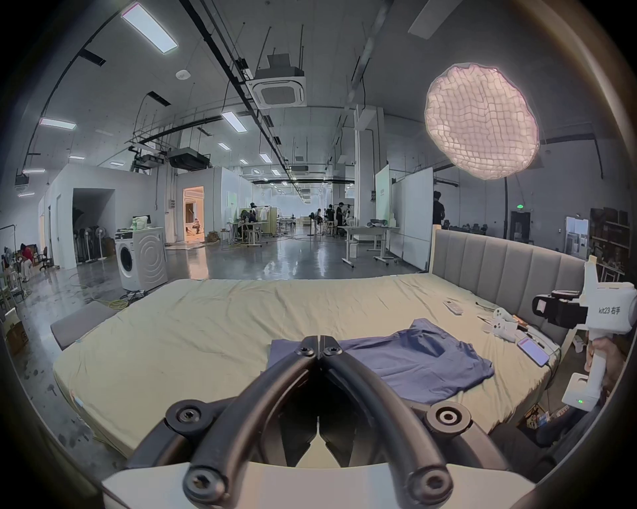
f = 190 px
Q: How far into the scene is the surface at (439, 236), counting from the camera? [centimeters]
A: 120.3 cm
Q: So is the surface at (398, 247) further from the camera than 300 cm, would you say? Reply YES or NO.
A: YES
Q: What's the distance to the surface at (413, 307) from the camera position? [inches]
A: 32.2 in
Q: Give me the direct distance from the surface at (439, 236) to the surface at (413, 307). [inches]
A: 27.5 in
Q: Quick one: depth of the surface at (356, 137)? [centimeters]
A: 587.5 cm
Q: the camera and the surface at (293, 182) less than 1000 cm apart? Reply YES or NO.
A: YES
